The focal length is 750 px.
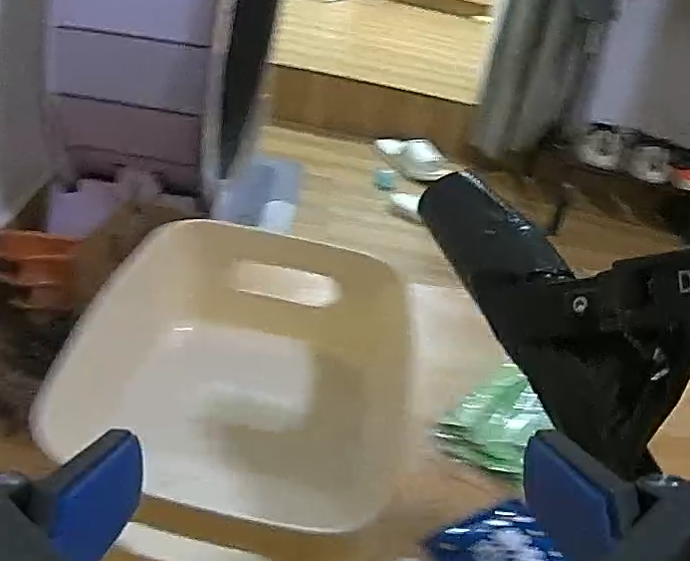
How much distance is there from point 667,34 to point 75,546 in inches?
85.53

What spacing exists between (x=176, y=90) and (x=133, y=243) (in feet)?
0.782

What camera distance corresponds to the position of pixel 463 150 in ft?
7.077

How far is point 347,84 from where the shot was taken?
212.6cm

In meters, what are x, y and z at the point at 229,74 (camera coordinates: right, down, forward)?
(-0.270, -0.481, 1.675)

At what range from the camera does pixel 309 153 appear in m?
1.991

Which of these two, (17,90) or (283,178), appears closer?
(17,90)

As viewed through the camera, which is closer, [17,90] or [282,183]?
[17,90]

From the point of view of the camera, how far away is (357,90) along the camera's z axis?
2.131 m

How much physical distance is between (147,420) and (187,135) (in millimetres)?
819

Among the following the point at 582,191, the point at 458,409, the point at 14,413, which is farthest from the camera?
the point at 582,191

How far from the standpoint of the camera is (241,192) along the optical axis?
1.630m

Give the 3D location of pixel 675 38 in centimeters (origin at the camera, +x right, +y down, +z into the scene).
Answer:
(95.3, -69.2, 190.4)

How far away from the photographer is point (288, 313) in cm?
41.7

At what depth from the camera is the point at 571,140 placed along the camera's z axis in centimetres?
193.2

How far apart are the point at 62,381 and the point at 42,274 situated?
0.868 metres

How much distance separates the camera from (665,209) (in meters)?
2.107

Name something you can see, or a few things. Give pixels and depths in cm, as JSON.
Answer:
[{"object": "cream tub", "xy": [246, 376], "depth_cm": 39.9}]
